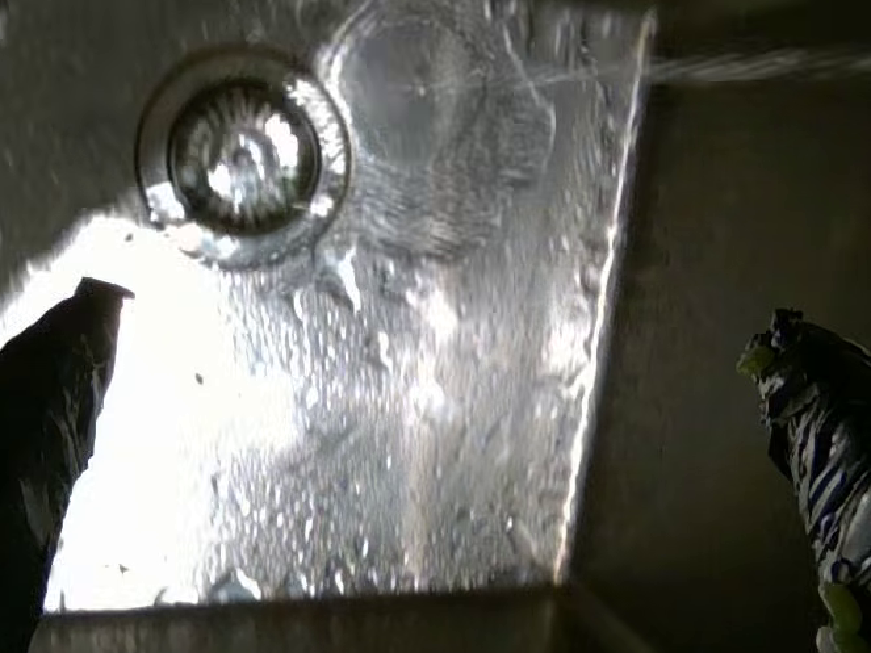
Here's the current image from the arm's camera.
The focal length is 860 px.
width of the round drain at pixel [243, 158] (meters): 0.12
